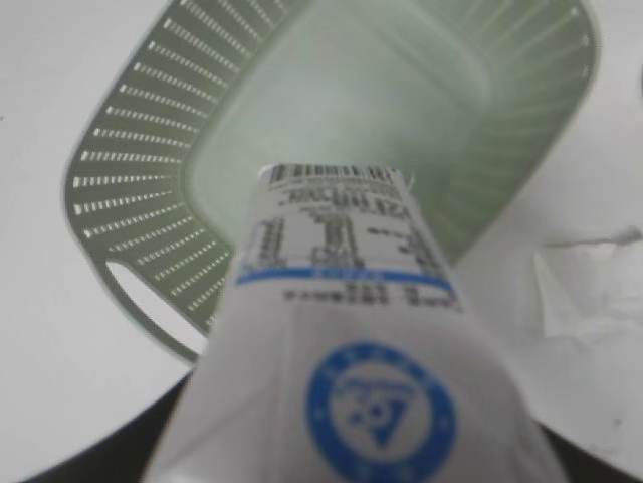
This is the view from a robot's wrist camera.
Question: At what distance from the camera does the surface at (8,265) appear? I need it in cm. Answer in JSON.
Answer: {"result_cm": 32.7}

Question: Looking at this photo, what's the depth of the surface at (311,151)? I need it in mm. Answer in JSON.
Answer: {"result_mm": 295}

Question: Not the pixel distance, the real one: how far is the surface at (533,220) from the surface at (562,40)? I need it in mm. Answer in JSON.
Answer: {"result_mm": 108}

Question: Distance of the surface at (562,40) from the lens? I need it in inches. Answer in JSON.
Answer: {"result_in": 8.3}

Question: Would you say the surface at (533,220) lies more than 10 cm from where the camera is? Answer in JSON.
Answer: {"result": true}

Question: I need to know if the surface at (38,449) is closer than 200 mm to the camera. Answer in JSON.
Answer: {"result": false}

